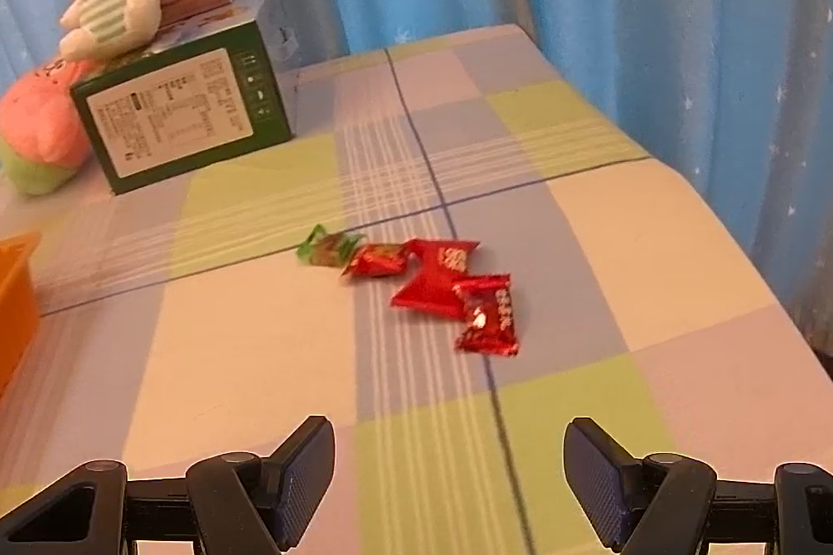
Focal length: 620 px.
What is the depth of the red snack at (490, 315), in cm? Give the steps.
Actual size ~ 2.8 cm
Endpoints: (463, 317), (512, 314)
Size in pixels = sqrt((512 - 463)**2 + (317 - 314)**2) = 49 px
Distance from the camera = focal length * actual size / size in pixels = 620 * 2.8 / 49 = 35.4 cm
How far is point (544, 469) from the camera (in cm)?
27.8
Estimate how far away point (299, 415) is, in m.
0.329
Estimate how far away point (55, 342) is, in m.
0.414
